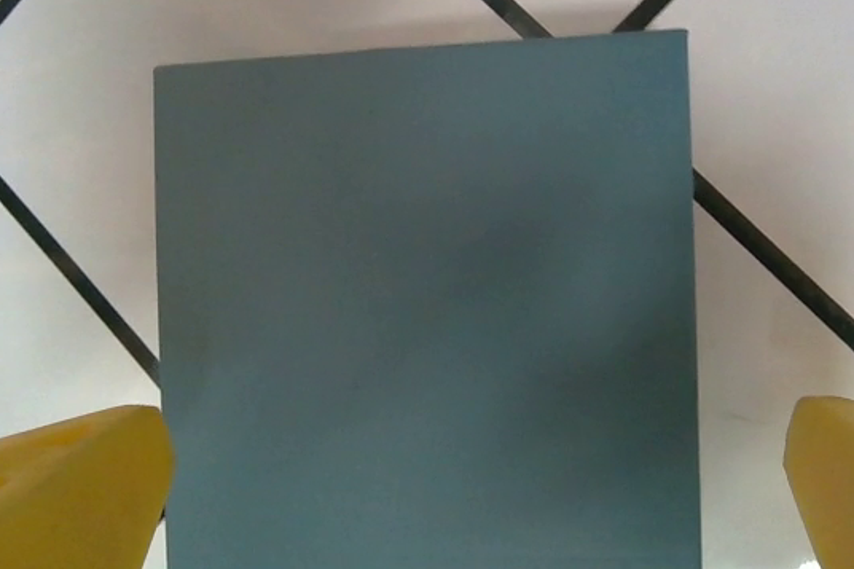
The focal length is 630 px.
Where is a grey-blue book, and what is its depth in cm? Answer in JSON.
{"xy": [430, 292], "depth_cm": 9.0}
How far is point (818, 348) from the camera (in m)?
0.107
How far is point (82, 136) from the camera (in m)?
0.131
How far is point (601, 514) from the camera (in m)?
0.094
